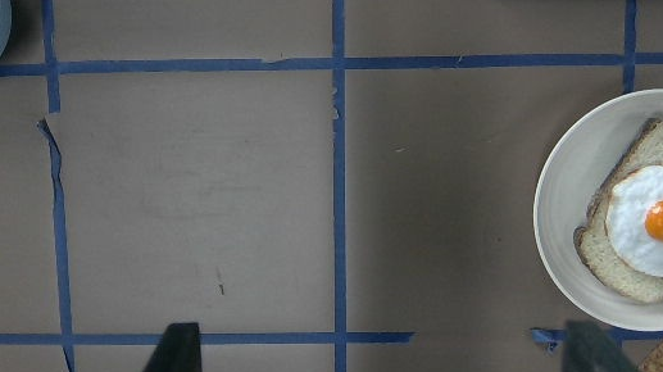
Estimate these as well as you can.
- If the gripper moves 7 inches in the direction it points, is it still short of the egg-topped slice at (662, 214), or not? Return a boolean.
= True
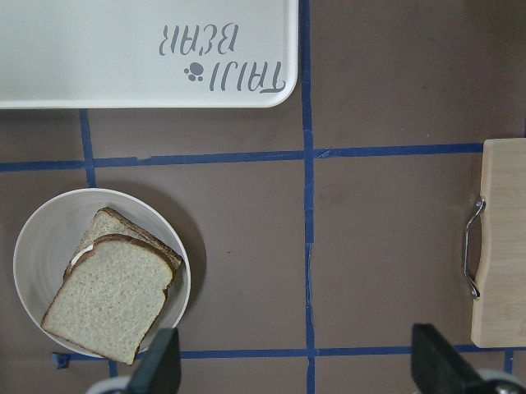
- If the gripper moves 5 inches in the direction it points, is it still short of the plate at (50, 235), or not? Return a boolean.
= True
